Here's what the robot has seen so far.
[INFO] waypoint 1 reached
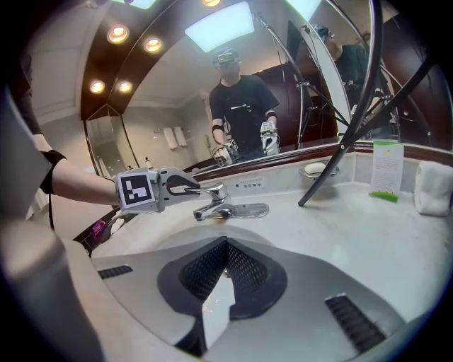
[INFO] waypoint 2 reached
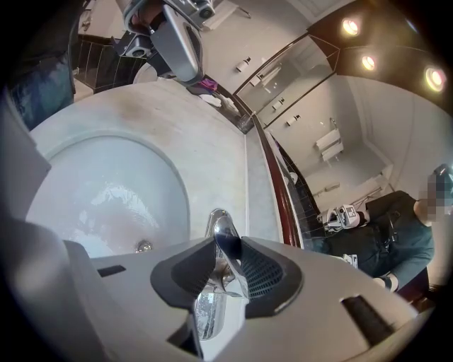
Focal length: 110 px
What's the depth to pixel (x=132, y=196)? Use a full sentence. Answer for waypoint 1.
Seen from the camera, pixel (x=132, y=196) lies at a depth of 15.4 cm.
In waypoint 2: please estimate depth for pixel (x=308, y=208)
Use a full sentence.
The photo places pixel (x=308, y=208) at a depth of 138.2 cm.
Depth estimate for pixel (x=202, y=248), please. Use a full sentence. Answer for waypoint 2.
The z-distance from the camera to pixel (x=202, y=248) is 8.2 cm.
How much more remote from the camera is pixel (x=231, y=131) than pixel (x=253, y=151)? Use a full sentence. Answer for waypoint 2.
Along the viewing axis, pixel (x=231, y=131) lies beyond pixel (x=253, y=151) by 10.2 cm.
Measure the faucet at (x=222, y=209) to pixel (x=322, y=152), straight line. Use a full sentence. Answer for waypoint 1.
The distance from the faucet at (x=222, y=209) to pixel (x=322, y=152) is 34.2 cm.
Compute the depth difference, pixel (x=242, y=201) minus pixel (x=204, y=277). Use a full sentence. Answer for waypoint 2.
Along the optical axis, pixel (x=242, y=201) is offset behind pixel (x=204, y=277) by 25.6 cm.
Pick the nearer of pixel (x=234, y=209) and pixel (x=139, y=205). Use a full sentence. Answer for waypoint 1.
Comparing pixel (x=234, y=209) with pixel (x=139, y=205), the nearer to the camera is pixel (x=139, y=205).
